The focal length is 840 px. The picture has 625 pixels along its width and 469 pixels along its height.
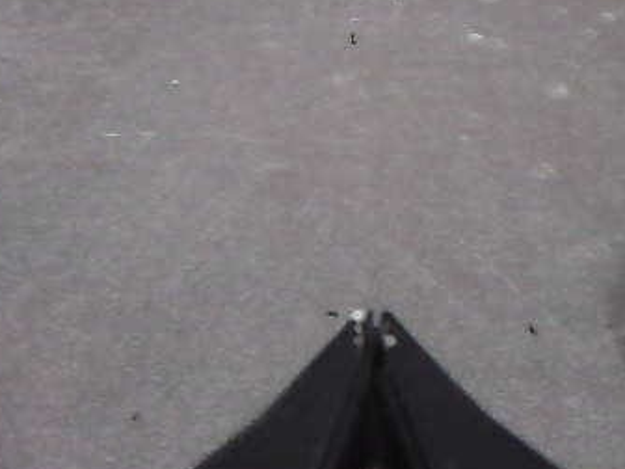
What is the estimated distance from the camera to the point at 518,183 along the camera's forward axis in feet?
1.249

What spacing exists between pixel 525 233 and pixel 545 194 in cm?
3.3

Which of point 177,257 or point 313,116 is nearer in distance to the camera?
point 177,257

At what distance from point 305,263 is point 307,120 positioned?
0.381ft

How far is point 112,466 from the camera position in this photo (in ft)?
0.848

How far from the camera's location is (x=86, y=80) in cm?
45.7

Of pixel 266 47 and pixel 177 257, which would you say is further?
pixel 266 47

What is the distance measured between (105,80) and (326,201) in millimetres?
163

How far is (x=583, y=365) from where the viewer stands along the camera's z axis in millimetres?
289

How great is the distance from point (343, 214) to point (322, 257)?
0.031 meters

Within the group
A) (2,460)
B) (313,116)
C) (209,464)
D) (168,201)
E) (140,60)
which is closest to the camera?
(209,464)

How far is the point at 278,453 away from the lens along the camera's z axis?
0.090 m

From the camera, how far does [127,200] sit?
368 millimetres

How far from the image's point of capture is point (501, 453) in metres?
0.088

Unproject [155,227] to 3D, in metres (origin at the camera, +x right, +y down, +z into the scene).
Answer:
(-0.064, -0.003, 0.352)

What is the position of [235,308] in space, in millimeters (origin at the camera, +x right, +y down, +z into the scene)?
(-28, 27, 313)

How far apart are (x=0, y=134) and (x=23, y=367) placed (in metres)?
0.159

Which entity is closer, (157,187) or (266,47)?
(157,187)

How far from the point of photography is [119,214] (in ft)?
1.177

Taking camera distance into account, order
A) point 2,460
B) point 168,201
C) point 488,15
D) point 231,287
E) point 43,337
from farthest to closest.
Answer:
point 488,15 > point 168,201 > point 231,287 > point 43,337 > point 2,460

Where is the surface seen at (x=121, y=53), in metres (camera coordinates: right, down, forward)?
(-0.109, -0.104, 0.487)

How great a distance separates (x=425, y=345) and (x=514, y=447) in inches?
8.23

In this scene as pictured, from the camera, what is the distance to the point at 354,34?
0.515 m
